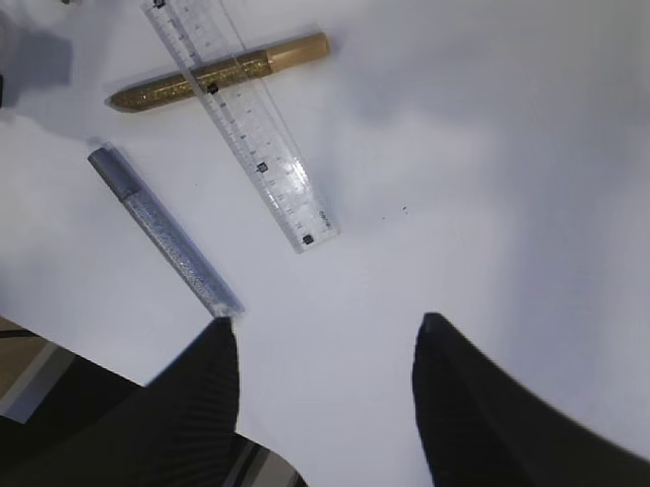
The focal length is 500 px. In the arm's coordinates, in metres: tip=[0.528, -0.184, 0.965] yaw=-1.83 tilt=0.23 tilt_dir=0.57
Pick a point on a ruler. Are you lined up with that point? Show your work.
Ruler: pixel (244, 128)
Where the gripper would land: (367, 191)
Offset right in the image: about -0.070 m
Offset up in the image: about 0.034 m
Image right, in the arm's axes = (cos(yaw), sin(yaw)) = (cos(-1.83), sin(-1.83)) = (-0.256, -0.967)
Image up, in the arm's axes = (-sin(yaw), cos(yaw)) = (0.967, -0.256)
Move = offset right * image right + offset up * image up = -0.070 * (-0.256, -0.967) + 0.034 * (0.967, -0.256) = (0.051, 0.059) m
Target = tip + move = (0.528, -0.184) + (0.051, 0.059) = (0.579, -0.125) m
Length of the move = sqrt(0.051^2 + 0.059^2) = 0.078 m
Lined up (within 0.02 m)? 0.078 >= 0.02, so no
